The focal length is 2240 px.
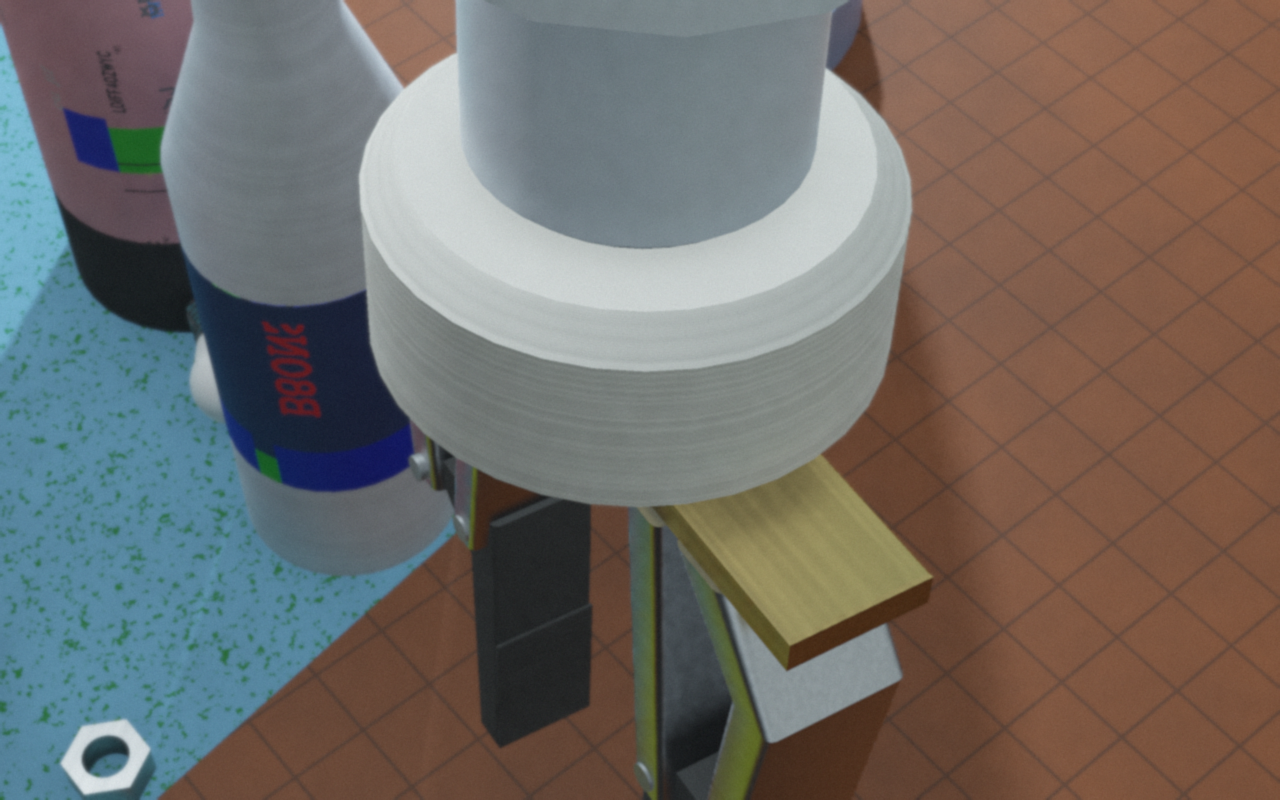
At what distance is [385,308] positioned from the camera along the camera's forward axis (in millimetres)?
277

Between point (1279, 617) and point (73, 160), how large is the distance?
1.142 feet

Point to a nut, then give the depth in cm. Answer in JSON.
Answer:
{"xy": [102, 746], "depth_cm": 57.1}

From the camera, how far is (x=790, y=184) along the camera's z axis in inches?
10.51

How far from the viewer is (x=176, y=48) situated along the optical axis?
572mm

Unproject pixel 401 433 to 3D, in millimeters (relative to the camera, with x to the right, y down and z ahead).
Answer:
(-60, 9, 568)

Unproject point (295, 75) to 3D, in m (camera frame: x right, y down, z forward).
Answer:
(-0.073, -0.069, 0.478)

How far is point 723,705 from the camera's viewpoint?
0.32 meters

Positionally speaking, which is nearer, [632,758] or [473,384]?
[473,384]

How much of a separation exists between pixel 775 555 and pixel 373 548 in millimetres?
336

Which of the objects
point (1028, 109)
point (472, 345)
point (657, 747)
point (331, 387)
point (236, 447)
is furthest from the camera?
point (1028, 109)

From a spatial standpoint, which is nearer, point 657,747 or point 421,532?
point 657,747

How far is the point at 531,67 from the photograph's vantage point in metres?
0.25

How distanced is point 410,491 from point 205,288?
91 mm

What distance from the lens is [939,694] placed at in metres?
0.59

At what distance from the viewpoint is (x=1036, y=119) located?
2.335 feet

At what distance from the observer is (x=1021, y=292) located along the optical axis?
669 mm

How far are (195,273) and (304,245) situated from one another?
3.9 centimetres
